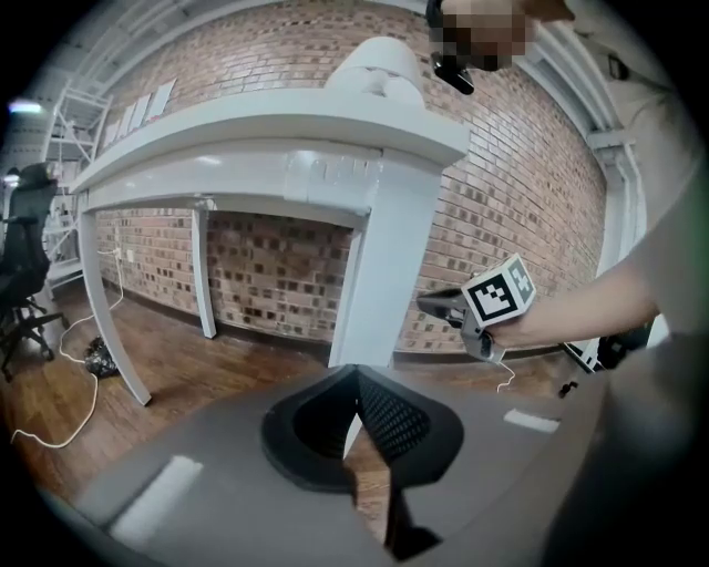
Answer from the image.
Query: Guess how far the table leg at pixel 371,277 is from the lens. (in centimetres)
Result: 13.3
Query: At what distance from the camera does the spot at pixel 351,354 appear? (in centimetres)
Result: 15.8
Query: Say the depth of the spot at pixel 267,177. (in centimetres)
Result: 11.0
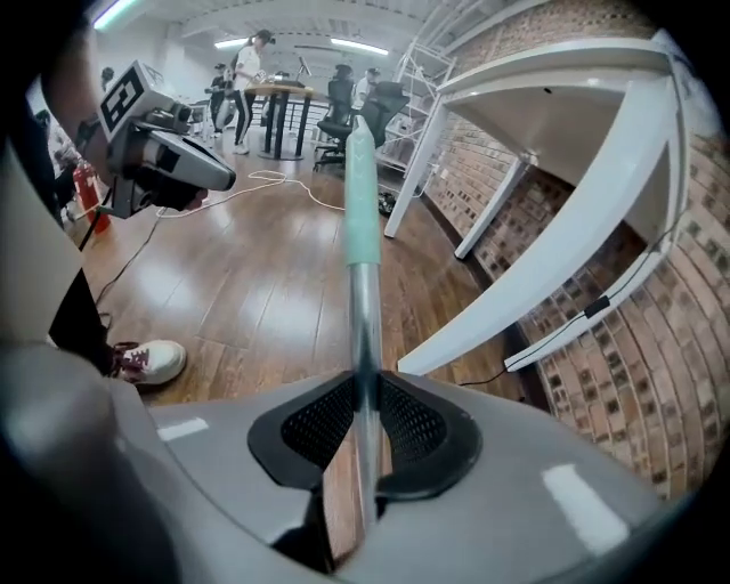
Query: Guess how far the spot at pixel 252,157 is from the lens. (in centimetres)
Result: 138.8
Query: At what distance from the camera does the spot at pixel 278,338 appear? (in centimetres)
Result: 42.1
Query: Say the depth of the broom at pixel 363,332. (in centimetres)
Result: 10.1
